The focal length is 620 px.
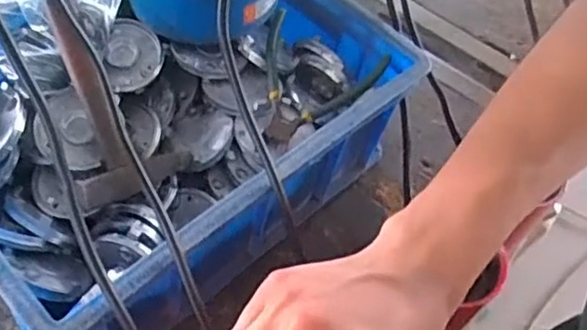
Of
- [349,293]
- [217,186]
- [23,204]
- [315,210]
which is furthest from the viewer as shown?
[315,210]

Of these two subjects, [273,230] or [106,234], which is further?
[273,230]

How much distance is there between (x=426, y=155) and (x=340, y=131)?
0.213 meters

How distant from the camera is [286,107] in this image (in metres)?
0.586

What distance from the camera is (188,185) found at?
1.813ft

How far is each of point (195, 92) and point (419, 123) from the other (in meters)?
0.279

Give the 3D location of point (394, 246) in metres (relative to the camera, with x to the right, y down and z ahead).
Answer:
(0.055, 0.044, 0.350)

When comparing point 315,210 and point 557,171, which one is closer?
point 557,171

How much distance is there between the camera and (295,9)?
2.063 ft

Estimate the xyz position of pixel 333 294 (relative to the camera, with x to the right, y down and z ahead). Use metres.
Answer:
(0.019, 0.064, 0.314)

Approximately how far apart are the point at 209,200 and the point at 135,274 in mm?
164

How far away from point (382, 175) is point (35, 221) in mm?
357

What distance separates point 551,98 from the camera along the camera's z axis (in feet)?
1.204

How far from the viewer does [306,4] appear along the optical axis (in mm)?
617

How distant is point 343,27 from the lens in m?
0.612

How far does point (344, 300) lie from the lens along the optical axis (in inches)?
12.26

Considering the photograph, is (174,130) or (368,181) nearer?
(174,130)

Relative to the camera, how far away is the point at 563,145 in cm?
36.7

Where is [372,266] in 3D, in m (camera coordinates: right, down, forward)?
(0.041, 0.053, 0.338)

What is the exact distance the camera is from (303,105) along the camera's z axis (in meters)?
0.589

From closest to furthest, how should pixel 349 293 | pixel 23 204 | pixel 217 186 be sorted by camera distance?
pixel 349 293
pixel 23 204
pixel 217 186

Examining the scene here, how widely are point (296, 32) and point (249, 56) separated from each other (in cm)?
8.2

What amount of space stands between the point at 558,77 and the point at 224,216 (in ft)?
0.751
